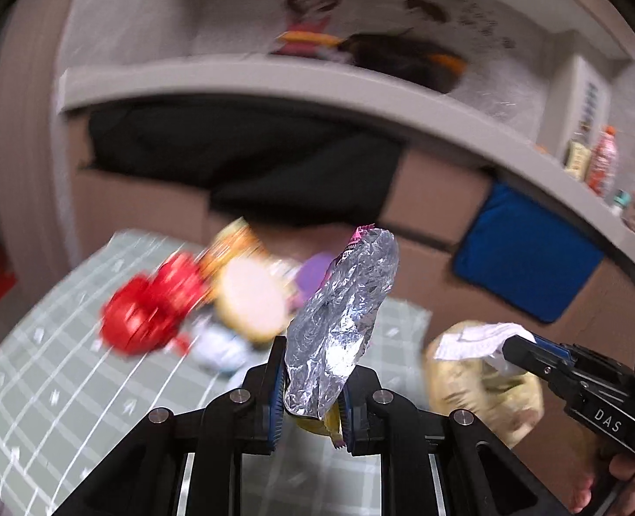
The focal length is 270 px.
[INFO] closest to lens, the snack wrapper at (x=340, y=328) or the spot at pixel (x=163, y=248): The snack wrapper at (x=340, y=328)
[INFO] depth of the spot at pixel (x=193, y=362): 10.9 inches
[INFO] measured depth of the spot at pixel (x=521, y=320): 17.8 inches
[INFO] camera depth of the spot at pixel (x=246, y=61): 12.1 inches
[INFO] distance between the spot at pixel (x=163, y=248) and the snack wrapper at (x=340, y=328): 18.9 inches
